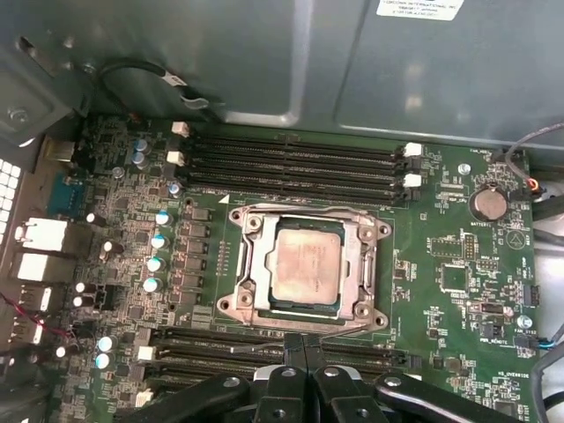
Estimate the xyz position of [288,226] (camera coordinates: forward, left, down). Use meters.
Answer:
(0.218, -0.005, 0.007)

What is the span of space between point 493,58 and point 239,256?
16.5 cm

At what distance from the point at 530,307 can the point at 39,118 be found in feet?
0.976

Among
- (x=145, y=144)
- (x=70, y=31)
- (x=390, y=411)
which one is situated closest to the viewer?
(x=390, y=411)

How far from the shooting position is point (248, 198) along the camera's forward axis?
0.226 metres

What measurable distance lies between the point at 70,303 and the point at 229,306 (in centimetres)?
9.7

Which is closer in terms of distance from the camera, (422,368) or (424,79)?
(424,79)

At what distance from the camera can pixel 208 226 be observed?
22.1 centimetres

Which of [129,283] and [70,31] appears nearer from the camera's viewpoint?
[70,31]

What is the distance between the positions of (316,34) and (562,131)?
16.7cm

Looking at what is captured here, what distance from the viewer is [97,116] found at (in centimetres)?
23.9

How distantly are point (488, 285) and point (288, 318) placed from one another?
0.125m

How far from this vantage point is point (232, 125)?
0.238m

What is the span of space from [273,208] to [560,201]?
19.4 centimetres

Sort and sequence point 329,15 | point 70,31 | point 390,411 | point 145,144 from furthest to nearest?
1. point 145,144
2. point 70,31
3. point 329,15
4. point 390,411

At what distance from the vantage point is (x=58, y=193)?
0.216 m

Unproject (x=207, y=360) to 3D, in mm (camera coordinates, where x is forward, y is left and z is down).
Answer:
(203, 42, 85)

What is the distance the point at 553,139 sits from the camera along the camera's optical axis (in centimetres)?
21.8

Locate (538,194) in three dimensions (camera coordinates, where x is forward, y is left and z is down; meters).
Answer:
(0.212, -0.158, -0.013)

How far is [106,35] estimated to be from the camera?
166mm

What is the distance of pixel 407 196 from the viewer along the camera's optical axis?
0.689 ft

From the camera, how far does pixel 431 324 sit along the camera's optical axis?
209mm
